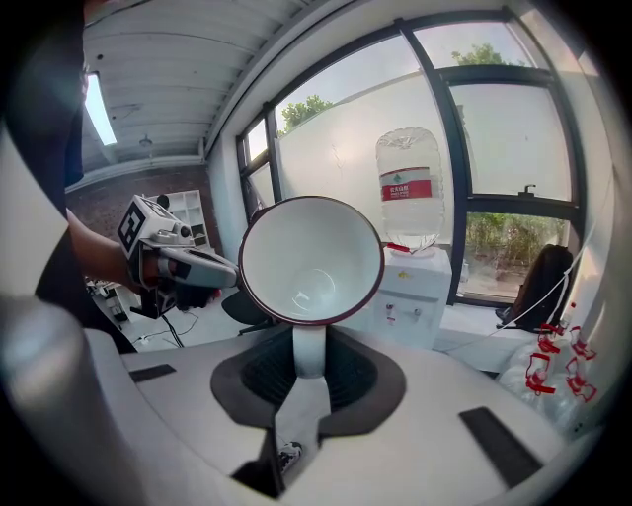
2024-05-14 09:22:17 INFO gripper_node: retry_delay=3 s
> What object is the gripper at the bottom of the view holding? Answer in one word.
Cup
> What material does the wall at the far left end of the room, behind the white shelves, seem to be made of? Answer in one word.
Brick
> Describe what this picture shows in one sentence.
A fisheye view from a gripper holding a white cup with a dark rim, in a bright room with a water dispenser by large windows and a person on the left holding another device.
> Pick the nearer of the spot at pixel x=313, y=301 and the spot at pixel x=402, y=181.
The spot at pixel x=313, y=301
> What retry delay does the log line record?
The log line records a retry delay of 3 s.
